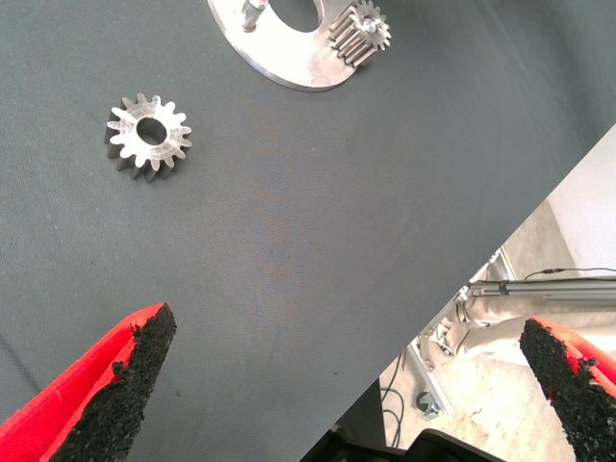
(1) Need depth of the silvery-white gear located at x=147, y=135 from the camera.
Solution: 20.9 centimeters.
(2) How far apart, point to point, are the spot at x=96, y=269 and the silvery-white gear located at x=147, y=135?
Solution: 7.8 centimeters.
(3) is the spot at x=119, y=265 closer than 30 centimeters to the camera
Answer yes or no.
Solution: Yes.
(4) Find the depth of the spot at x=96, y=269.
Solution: 19.5 centimeters.
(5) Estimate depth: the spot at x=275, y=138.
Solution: 26.3 centimeters.
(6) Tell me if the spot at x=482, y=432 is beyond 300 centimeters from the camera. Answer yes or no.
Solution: No.
